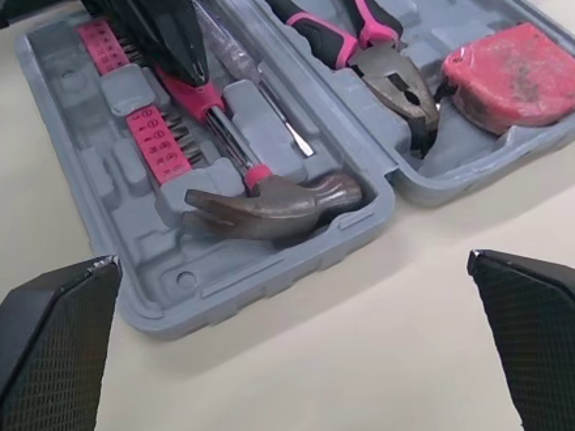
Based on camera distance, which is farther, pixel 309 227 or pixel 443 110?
pixel 443 110

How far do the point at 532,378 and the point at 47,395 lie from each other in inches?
2.87

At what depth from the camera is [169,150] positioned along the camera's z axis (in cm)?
23.2

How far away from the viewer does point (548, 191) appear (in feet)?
0.808

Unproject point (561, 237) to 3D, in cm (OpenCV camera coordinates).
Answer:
(11.9, 0.9, 23.4)

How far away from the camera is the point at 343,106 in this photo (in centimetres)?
25.1

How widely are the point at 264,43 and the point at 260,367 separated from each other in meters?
0.165

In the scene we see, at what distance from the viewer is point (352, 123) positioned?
24.4 centimetres

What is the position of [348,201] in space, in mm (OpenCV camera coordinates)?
(25, -6, 221)

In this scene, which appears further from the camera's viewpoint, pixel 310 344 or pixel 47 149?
pixel 47 149

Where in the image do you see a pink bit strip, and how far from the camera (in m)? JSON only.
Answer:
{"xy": [145, 122], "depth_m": 0.241}

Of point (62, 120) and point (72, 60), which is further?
point (72, 60)

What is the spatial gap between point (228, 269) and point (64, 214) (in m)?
0.086

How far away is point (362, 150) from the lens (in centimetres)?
23.5

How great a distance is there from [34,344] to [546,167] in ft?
0.814

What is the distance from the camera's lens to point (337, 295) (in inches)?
8.54

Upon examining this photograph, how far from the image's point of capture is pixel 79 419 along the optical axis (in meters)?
0.076

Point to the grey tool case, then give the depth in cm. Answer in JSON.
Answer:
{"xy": [204, 280], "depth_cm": 21.0}

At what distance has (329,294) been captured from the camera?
217 millimetres
